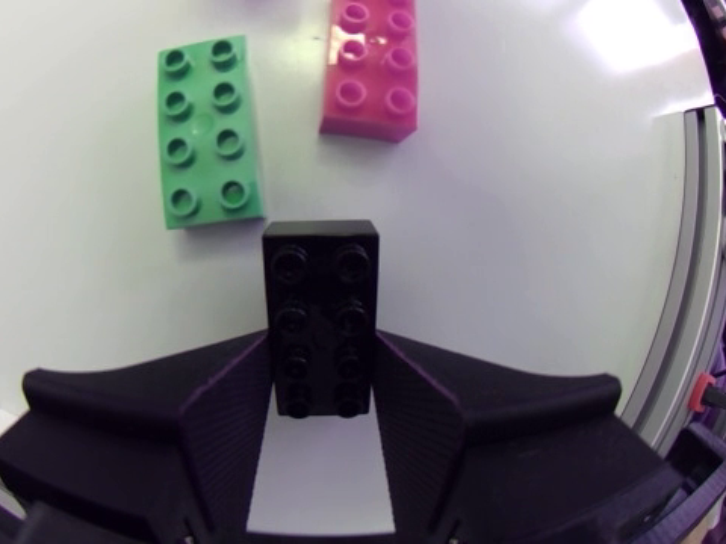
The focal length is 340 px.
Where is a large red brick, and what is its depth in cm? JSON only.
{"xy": [369, 68], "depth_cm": 10.1}
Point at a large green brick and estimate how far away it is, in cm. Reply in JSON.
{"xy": [210, 130], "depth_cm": 9.8}
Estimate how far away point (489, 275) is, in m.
0.129
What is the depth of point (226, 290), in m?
0.121
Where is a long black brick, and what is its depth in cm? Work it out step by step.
Location: (322, 316)
Edges: (268, 319), (375, 319)
Size in the image = 375 − 268 = 107 px
Actual size ≈ 3.1 cm
Depth = focal length × actual size / size in the image = 340 × 3.1 / 107 = 9.9 cm
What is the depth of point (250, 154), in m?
0.100
